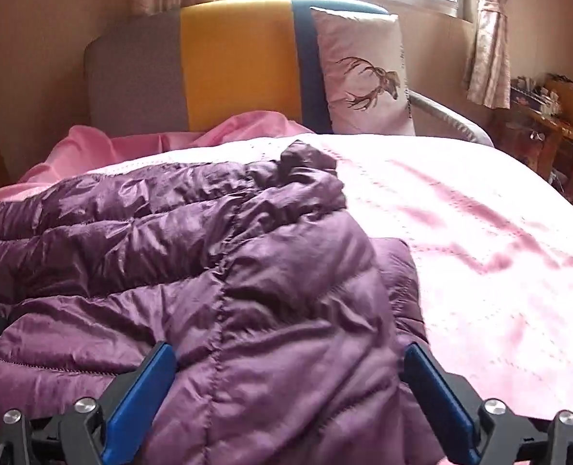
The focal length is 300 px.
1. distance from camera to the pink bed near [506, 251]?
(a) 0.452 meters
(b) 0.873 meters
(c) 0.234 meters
(c)
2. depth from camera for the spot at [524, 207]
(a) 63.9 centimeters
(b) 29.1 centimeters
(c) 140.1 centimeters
(b)
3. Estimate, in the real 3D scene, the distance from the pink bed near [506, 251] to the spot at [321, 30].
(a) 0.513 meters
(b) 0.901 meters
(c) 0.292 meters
(b)
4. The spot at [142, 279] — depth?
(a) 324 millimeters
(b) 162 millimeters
(b)
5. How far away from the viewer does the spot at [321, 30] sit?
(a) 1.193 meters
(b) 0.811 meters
(b)
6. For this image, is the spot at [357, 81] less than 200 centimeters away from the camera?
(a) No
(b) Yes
(b)
